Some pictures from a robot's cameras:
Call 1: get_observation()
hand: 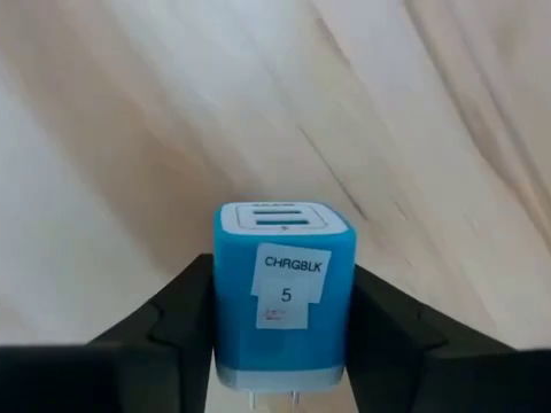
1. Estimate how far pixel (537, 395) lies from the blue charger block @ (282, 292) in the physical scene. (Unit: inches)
1.8 inches
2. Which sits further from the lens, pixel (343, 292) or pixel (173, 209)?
Pixel (173, 209)
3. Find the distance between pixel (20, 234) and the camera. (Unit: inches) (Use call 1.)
4.5 inches
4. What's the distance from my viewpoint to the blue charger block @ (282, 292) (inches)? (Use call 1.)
3.2 inches
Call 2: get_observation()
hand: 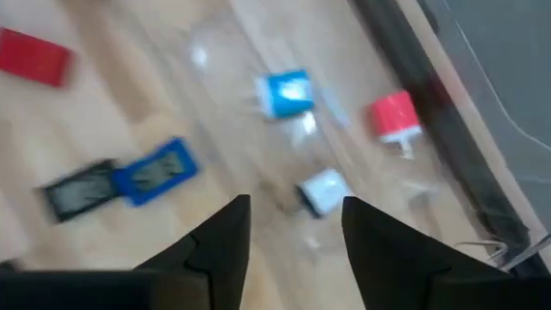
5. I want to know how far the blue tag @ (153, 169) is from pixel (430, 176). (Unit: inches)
9.2 inches
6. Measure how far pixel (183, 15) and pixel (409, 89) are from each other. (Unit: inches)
8.0 inches
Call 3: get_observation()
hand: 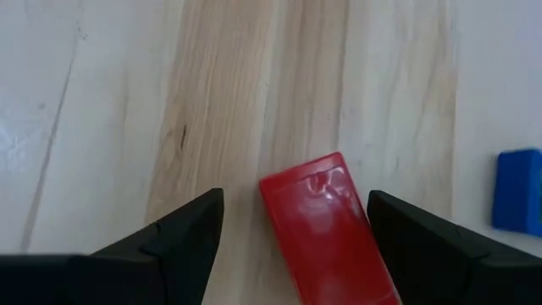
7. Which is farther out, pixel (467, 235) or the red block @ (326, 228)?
The red block @ (326, 228)
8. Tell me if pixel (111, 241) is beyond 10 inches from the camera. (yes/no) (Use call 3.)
No
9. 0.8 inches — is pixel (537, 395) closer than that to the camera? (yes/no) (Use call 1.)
No
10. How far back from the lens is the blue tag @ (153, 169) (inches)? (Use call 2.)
10.1 inches
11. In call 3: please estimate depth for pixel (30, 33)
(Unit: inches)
4.9 inches
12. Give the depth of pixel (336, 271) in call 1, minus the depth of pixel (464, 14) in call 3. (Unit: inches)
-2.1 inches
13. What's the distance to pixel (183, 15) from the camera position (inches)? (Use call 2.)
10.5 inches
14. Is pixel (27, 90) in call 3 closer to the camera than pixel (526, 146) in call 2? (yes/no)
Yes
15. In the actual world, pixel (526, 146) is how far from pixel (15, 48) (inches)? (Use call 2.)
17.0 inches
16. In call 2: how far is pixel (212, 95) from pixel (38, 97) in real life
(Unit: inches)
6.0 inches
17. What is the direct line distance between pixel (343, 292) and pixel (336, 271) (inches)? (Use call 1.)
0.2 inches
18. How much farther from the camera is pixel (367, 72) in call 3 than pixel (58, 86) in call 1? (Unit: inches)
0.8 inches
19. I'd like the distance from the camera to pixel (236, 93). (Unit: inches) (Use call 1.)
4.7 inches
